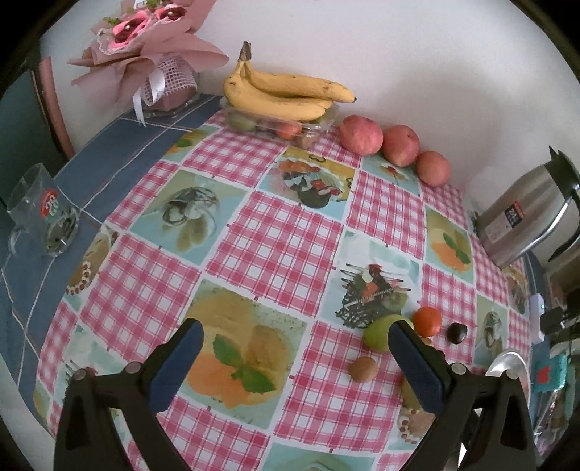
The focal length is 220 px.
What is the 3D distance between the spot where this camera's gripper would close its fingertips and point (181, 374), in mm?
74

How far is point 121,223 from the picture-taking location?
219mm

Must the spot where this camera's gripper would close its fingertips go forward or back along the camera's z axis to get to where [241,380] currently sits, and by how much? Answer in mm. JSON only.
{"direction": "forward", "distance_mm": 44}

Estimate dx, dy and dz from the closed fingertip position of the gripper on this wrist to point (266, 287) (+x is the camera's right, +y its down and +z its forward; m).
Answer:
(-0.027, -0.002, 0.090)

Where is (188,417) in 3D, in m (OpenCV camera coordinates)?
(-0.096, 0.147, 0.146)

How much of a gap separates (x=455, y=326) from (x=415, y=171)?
0.305 meters

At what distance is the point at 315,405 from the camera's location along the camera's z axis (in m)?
0.173

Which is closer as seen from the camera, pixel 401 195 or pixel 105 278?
pixel 105 278

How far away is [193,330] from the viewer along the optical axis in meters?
0.092

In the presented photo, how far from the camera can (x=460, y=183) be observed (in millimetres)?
376

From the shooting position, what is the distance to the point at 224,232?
0.786 feet

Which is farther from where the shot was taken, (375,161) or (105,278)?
(375,161)

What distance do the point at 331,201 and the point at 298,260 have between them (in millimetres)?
100

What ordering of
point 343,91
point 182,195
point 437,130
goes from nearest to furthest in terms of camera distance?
point 182,195, point 343,91, point 437,130

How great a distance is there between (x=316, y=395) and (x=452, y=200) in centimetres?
42.9

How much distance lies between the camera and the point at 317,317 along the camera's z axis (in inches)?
8.45

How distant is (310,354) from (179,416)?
143 mm

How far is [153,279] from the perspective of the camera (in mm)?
200

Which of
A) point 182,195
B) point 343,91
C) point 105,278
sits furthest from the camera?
point 343,91

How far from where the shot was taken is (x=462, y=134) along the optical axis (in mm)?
295

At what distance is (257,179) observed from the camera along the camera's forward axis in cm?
28.1

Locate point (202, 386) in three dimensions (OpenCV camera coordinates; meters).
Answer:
(-0.083, 0.119, 0.164)

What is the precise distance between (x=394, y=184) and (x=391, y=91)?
0.184 metres

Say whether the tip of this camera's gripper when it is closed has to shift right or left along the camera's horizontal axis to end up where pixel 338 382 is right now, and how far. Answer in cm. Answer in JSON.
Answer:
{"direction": "right", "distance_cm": 4.3}

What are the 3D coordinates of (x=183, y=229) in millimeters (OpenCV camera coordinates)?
(-126, -29, 232)

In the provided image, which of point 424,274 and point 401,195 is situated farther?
point 401,195

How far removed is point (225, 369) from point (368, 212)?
25.5cm
